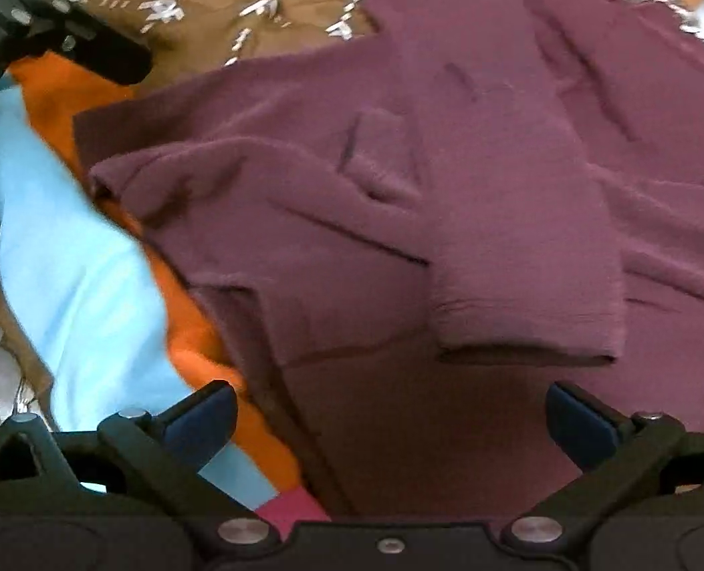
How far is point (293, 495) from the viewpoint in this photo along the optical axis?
0.452 feet

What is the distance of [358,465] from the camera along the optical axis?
0.17m

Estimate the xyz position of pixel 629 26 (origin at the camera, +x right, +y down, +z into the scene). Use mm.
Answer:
(209, -198, 301)

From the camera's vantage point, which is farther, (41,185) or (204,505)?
(41,185)

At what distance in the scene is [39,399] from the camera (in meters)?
0.16

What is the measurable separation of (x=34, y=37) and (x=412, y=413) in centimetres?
18.4

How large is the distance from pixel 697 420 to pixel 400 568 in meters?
0.20

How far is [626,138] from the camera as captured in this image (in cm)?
28.3

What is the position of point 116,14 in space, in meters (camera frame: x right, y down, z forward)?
(-0.172, -0.190, 0.290)

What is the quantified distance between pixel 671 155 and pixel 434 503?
10.36 inches

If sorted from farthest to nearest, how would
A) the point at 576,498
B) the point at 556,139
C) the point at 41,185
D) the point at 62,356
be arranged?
the point at 556,139
the point at 41,185
the point at 62,356
the point at 576,498

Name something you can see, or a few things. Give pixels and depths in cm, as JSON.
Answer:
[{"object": "crossed sleeves", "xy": [519, 234], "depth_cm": 21.2}]

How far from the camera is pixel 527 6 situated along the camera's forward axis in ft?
1.02

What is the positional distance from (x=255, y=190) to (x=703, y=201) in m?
0.25

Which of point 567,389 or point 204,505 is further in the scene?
point 567,389

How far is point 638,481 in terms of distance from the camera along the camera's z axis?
0.06 meters

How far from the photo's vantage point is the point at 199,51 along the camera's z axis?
29.3 centimetres

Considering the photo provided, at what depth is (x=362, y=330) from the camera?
0.674ft
